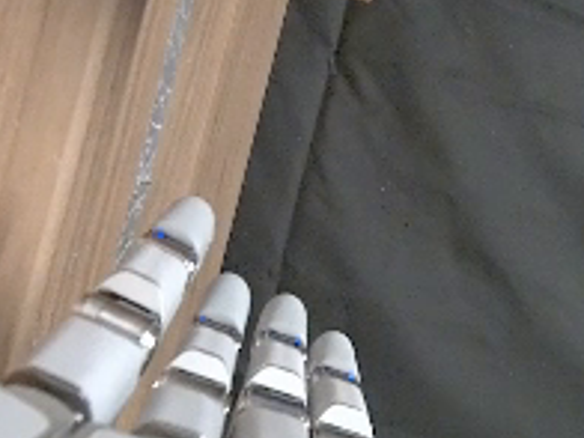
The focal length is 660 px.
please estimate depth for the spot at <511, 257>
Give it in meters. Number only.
0.589
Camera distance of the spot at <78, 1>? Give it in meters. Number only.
0.223
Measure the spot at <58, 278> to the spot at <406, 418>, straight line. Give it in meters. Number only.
0.397
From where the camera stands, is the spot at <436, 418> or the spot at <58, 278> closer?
spot at <58, 278>
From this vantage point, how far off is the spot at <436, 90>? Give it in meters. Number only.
0.603
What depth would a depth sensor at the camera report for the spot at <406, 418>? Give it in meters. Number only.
0.568
